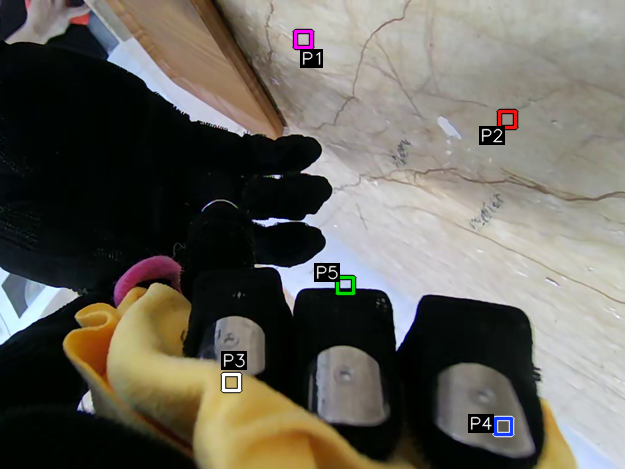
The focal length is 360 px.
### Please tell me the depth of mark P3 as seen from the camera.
About 2.9 in

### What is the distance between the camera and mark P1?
About 7.5 in

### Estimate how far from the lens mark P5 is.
About 22.5 in

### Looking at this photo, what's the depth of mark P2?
About 5.3 in

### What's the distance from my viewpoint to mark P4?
About 2.9 in

